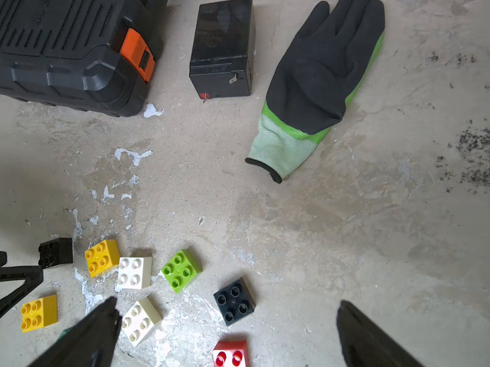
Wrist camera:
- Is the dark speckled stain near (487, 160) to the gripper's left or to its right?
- Right, I think.
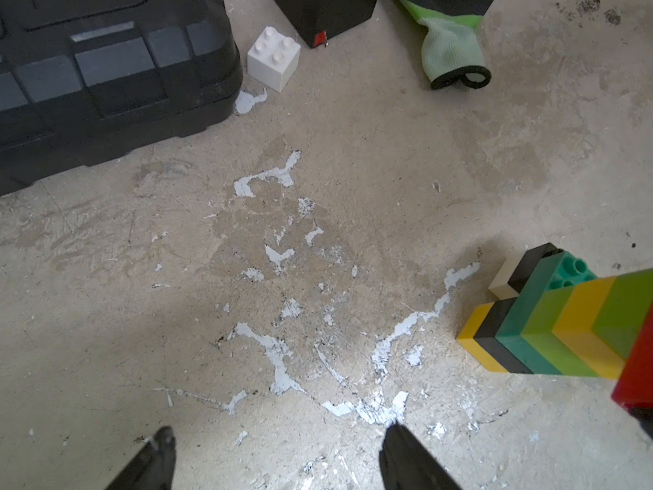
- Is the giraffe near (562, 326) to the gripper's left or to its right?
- Right, I think.
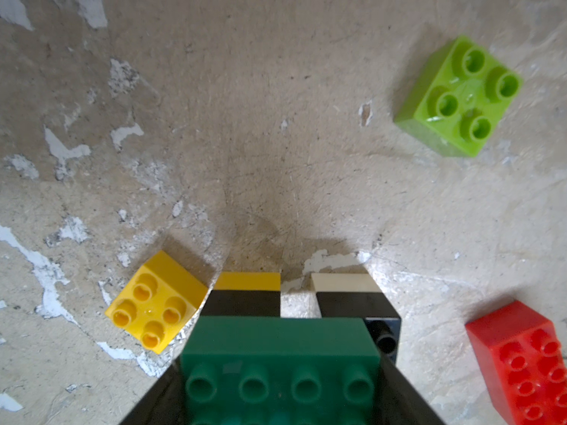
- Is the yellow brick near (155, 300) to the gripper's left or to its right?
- Left, I think.
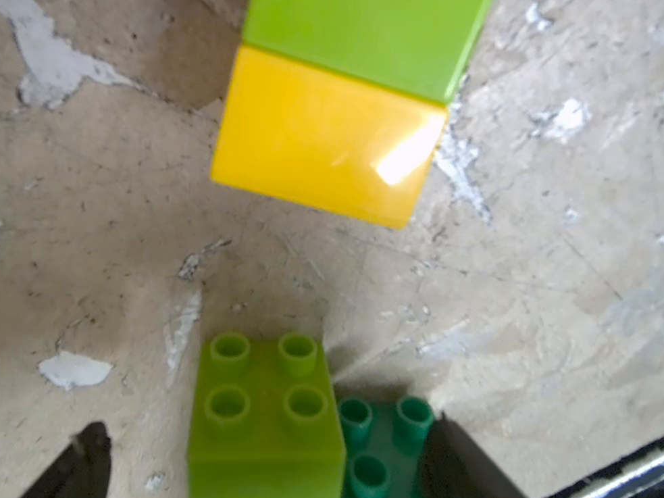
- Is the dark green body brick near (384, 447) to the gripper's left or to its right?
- Right, I think.
